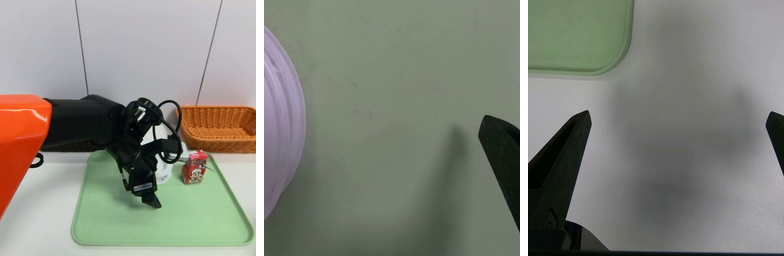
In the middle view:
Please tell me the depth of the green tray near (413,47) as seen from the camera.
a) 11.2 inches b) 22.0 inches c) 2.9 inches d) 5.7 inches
d)
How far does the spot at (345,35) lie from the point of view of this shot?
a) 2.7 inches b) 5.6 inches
b)
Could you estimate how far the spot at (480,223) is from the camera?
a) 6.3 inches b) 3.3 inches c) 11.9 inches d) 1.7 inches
a)
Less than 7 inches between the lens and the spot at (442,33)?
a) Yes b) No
a)
